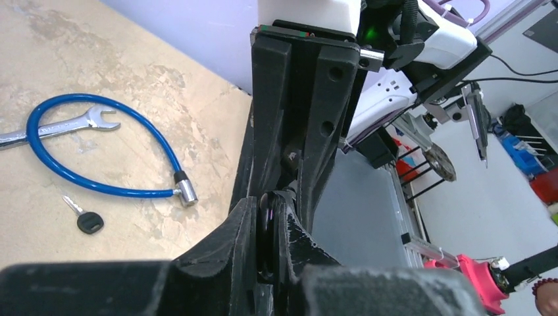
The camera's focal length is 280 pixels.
Query: What's the approach-axis offset to the wrench at pixel <89, 120> from the fingertips?
a) 117 millimetres b) 174 millimetres c) 258 millimetres
Result: c
Query: The key at pixel <89, 220>, relative to the gripper: left side or right side?
a) left b) right
Result: a
Query: What's the sideways correction so the jaws line up with the wrench at pixel <89, 120>?
a) right 293 millimetres b) left 293 millimetres
Result: b
Query: Approach-axis distance from fingertips to the key at pixel <89, 220>, please.
a) 150 millimetres b) 105 millimetres
Result: b
